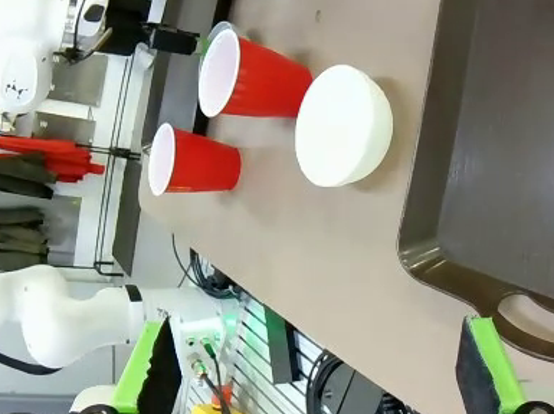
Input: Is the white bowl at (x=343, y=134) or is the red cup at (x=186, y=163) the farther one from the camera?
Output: The red cup.
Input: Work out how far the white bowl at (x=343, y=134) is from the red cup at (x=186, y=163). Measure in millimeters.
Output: 287 mm.
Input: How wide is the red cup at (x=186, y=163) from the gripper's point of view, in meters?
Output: 0.077 m.
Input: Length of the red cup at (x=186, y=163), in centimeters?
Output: 12.9 cm.
